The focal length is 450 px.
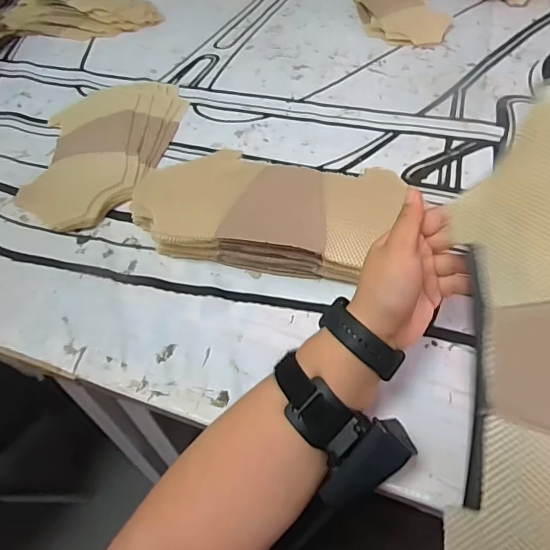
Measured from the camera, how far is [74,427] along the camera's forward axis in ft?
2.898

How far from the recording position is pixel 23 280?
0.529 m

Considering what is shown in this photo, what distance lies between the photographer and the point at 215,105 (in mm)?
731

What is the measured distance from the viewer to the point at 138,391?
0.437m

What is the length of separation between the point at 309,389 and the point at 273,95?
547 mm

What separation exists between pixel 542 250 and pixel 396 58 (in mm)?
614

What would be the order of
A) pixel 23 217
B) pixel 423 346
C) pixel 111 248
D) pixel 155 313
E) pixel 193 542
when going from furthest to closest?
pixel 23 217, pixel 111 248, pixel 155 313, pixel 423 346, pixel 193 542

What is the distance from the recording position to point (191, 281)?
0.507m

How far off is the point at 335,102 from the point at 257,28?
0.351 m

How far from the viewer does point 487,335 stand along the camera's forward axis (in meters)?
0.301

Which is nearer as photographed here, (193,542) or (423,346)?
(193,542)

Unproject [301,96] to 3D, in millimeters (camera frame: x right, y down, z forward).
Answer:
(45, -304, 718)

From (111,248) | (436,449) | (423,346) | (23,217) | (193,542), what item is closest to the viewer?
(193,542)

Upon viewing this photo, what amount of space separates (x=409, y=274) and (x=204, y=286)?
0.244 metres

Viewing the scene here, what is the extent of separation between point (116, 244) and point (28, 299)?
102 mm

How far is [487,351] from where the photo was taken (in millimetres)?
300

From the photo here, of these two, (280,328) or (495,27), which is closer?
(280,328)

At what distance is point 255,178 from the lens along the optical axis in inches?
19.39

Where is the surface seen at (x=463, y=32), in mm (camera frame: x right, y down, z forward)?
(378, -484, 804)

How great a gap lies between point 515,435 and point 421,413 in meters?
0.112

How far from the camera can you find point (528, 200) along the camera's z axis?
288 millimetres

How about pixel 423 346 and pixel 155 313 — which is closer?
pixel 423 346

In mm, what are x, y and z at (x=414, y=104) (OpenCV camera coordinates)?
(226, -277, 676)
